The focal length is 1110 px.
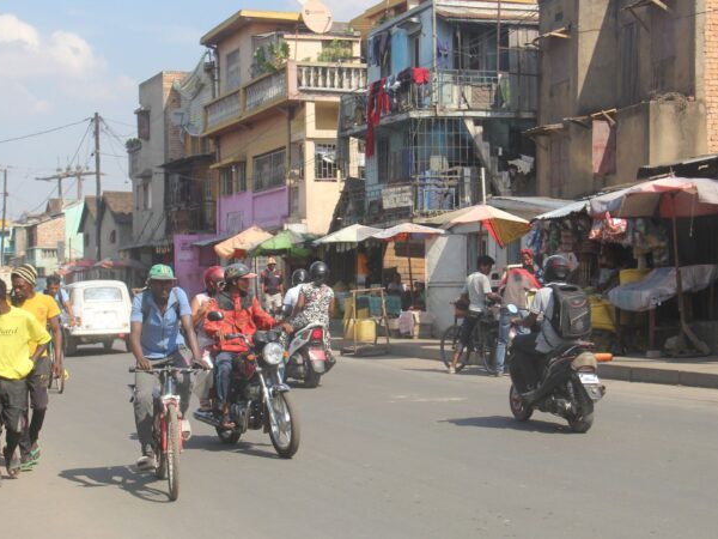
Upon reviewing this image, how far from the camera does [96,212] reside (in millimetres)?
62926

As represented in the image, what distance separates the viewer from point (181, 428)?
27.4ft

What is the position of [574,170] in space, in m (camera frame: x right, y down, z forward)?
(5.23, -2.39, 26.99)

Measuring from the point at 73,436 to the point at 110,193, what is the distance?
57.0m

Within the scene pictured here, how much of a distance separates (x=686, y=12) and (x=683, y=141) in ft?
9.14

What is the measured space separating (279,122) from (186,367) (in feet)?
106

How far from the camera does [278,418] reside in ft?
31.5

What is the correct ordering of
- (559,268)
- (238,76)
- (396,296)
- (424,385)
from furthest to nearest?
(238,76) > (396,296) > (424,385) > (559,268)

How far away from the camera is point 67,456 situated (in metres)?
10.4

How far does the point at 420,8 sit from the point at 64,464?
24.5 metres

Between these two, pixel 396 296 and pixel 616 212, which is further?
pixel 396 296

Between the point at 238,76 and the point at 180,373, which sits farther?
the point at 238,76

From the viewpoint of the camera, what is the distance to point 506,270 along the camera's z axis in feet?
59.5

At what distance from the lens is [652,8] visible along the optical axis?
25.2 metres

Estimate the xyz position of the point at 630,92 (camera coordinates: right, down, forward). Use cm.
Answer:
(633, -412, 2604)

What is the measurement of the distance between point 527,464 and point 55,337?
4.50 m

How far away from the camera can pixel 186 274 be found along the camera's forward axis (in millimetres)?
48901

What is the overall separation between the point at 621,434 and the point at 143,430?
4.73 metres

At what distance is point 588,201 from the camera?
18.9 meters

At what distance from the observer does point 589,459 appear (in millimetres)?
9367

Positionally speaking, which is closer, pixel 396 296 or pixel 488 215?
pixel 488 215

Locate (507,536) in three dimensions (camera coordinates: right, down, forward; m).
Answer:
(0.90, 1.62, 6.74)

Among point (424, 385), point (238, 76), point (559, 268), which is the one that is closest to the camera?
point (559, 268)
